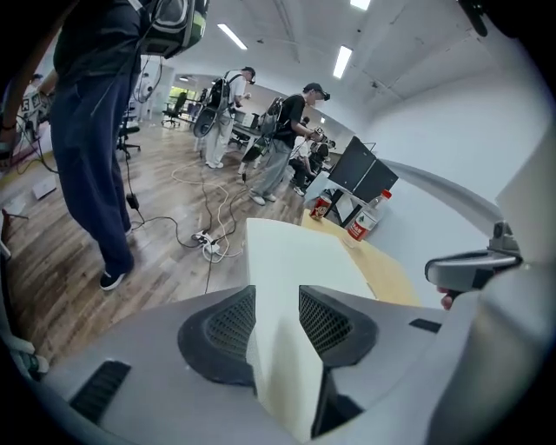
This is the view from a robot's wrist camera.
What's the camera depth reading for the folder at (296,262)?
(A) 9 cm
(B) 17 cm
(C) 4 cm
B
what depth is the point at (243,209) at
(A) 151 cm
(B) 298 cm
A
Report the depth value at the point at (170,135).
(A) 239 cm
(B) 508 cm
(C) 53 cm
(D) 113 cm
A
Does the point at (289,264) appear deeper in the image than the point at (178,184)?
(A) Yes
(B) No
B
